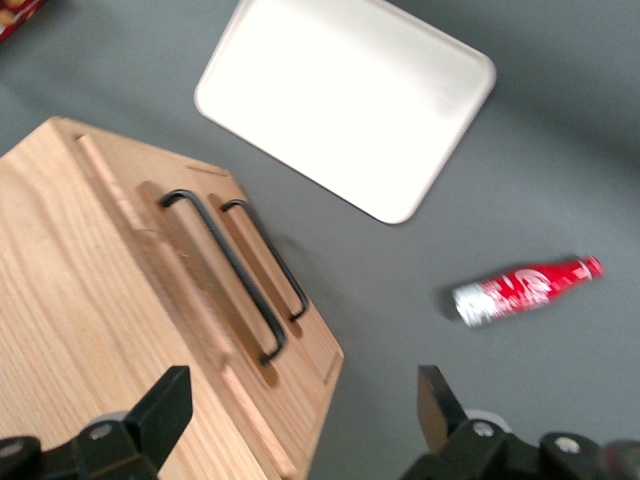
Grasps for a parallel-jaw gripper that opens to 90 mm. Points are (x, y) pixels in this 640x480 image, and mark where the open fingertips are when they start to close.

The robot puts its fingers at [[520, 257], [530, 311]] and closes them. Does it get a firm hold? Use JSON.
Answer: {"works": true}

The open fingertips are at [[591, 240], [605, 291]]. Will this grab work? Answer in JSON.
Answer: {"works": false, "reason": "off_balance"}

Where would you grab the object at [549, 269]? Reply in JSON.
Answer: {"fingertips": [[511, 261], [523, 311]]}

